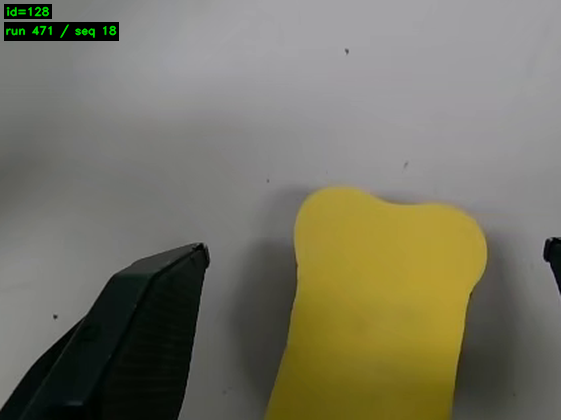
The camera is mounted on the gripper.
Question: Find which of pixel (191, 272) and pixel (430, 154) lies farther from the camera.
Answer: Pixel (430, 154), it's more distant.

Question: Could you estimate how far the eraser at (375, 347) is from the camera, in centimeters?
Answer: The camera is 9 cm from the eraser at (375, 347).

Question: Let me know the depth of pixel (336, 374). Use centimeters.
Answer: Maybe 9 cm.

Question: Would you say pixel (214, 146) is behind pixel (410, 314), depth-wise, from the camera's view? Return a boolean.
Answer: true

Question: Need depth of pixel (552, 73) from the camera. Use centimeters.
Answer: 14 cm.

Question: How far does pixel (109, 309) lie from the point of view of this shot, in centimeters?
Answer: 7 cm from the camera.

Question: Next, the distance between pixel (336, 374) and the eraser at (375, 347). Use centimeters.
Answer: Close to 1 cm.

